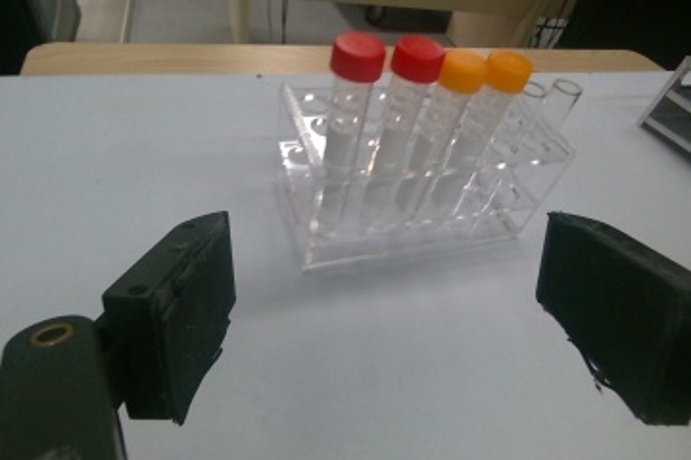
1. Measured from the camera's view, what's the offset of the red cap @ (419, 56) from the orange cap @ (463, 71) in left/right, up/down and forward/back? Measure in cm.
left 2.1, up 0.2, back 1.2
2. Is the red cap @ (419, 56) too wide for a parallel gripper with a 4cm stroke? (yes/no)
no
